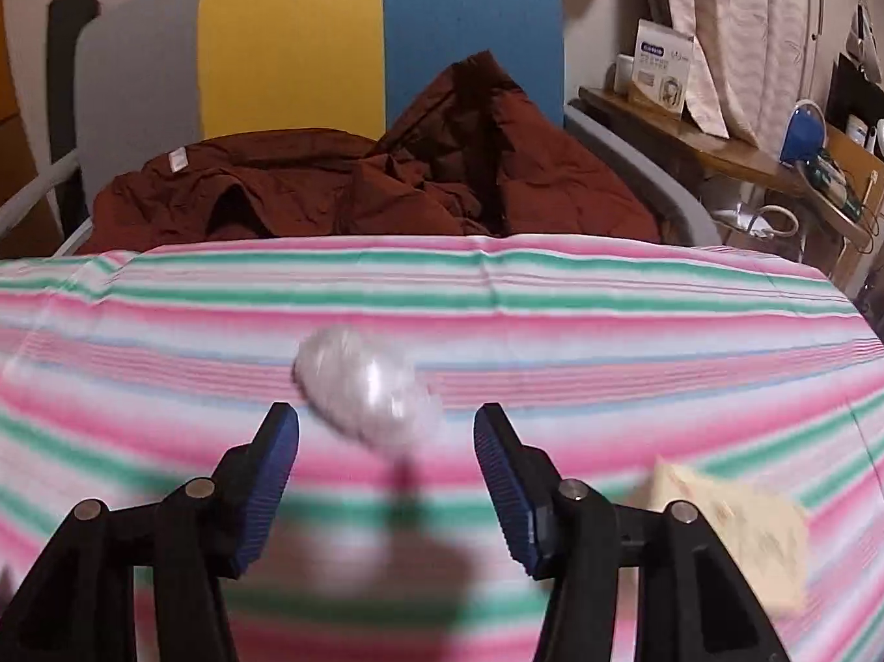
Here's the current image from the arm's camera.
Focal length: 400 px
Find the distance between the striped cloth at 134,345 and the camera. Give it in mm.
Estimated at 214 mm.

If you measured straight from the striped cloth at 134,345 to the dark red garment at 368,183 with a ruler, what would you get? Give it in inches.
They're about 11.2 in apart.

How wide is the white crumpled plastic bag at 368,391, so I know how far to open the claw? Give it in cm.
About 4.9 cm across.

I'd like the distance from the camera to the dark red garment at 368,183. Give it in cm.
It's roughly 40.9 cm from the lens.

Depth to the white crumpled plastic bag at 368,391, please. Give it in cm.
Its depth is about 16.3 cm.

